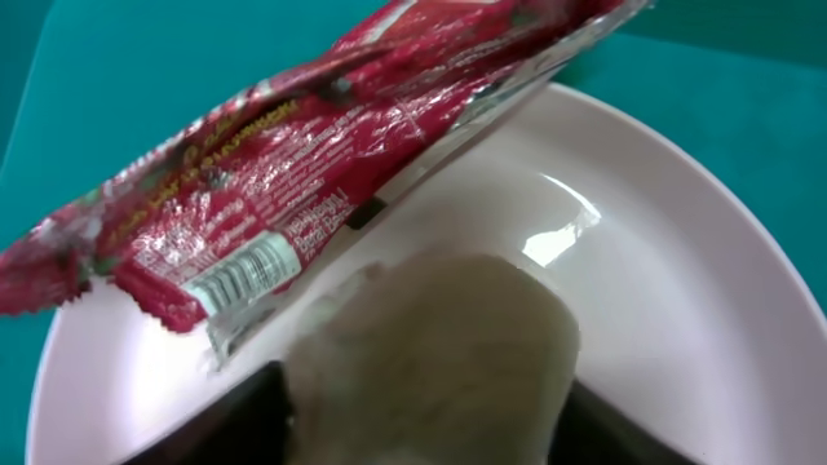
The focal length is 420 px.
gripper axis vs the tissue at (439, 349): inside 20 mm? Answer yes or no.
yes

